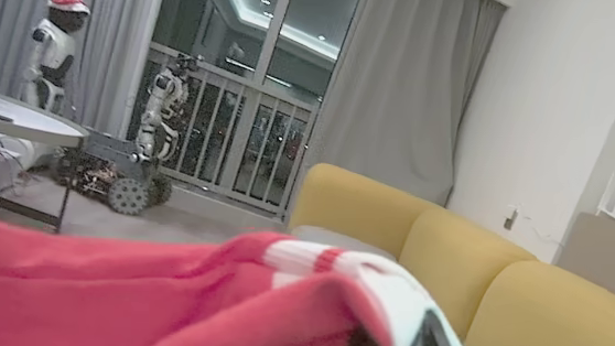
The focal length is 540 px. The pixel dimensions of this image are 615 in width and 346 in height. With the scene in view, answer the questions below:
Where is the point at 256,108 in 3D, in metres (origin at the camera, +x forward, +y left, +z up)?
(3.863, 0.327, 0.421)

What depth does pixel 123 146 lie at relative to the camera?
320.8 cm

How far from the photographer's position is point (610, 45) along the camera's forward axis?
215.3 cm

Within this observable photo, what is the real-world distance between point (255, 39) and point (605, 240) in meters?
2.839

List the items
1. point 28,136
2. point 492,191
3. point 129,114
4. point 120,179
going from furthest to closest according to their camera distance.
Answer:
point 129,114, point 120,179, point 492,191, point 28,136

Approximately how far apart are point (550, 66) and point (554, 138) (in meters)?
0.521

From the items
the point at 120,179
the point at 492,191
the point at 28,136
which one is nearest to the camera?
the point at 28,136

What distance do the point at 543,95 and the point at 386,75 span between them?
1.247 m

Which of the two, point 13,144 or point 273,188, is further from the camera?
point 273,188

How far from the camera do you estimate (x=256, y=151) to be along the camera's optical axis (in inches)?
152.94

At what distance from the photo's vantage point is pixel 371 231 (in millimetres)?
2831

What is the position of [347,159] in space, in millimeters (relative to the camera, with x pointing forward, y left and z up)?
(3611, -270, 84)

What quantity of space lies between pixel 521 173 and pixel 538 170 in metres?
0.154

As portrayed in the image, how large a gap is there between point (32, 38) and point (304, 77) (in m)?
1.584

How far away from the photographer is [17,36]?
3405 millimetres

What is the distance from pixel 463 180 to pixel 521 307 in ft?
6.120

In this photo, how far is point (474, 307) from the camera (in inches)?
68.03

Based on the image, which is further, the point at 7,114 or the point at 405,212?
the point at 405,212

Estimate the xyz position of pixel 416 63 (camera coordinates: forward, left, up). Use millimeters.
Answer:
(3630, -719, 715)

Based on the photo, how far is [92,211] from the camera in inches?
117.00

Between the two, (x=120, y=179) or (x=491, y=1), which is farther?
(x=491, y=1)

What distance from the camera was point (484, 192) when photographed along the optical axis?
9.269ft

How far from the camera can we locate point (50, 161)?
330.1 centimetres
